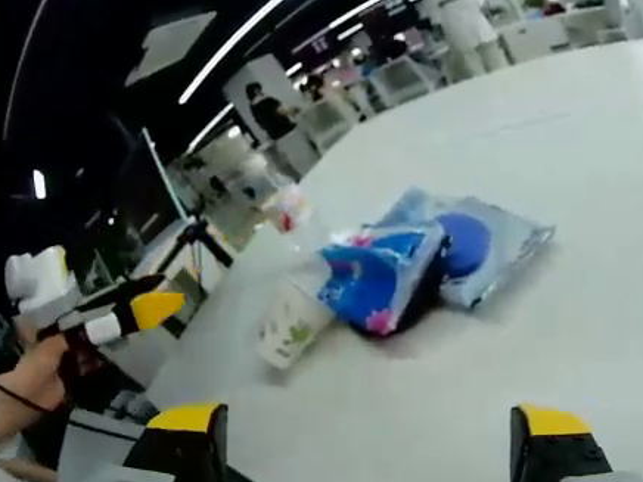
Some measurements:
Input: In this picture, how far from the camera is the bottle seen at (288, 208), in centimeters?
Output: 42.6
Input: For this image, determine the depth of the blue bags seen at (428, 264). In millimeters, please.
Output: 252
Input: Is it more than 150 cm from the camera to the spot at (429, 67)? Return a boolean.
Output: True
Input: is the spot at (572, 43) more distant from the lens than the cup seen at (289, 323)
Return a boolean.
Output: True
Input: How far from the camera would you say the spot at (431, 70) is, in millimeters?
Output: 2383
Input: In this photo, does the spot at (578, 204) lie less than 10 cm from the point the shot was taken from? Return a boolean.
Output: False
